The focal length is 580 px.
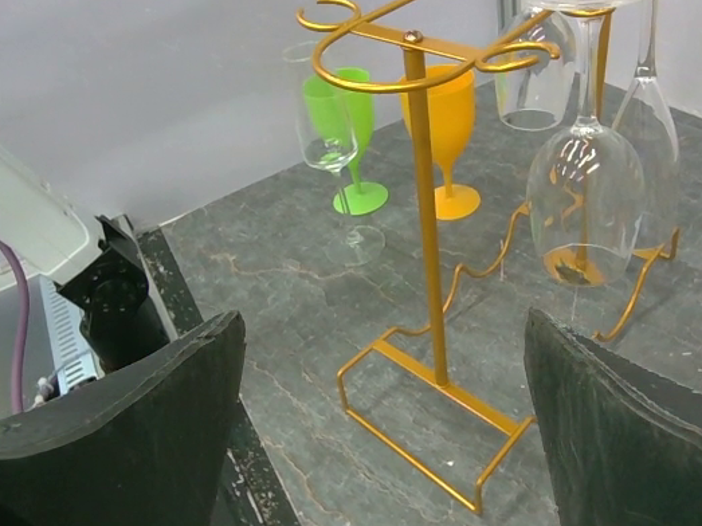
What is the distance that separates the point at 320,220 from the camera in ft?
2.50

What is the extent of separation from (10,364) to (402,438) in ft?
1.52

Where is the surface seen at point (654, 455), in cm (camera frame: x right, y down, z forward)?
(4.1, 2.6, 7.5)

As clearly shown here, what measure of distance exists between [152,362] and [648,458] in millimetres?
84

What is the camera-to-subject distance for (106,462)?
0.08 m

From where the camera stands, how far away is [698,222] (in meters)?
0.61

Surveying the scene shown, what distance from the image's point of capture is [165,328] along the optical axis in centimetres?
66.3

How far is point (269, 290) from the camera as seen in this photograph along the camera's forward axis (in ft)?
2.22

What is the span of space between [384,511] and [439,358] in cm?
12.6

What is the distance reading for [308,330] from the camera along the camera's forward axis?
61.3 centimetres

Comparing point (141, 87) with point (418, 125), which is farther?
point (141, 87)

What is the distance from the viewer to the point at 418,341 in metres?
0.57

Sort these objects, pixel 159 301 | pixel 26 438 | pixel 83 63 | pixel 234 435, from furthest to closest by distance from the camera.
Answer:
pixel 83 63
pixel 159 301
pixel 234 435
pixel 26 438

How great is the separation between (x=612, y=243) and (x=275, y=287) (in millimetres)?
415

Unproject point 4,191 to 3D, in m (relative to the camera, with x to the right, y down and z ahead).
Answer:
(-0.266, -0.056, 0.461)

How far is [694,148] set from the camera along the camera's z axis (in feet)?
2.34

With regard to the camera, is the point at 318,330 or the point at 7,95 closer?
the point at 318,330

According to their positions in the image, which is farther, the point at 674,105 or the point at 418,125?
the point at 674,105

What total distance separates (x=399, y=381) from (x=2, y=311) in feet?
1.74

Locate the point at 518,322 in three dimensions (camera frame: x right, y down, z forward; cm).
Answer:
(16.5, 5.9, 56.1)

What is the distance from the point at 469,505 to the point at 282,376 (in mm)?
222

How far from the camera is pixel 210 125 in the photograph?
34.20 inches

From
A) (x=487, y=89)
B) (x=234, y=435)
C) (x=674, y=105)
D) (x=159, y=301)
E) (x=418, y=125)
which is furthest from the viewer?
(x=487, y=89)
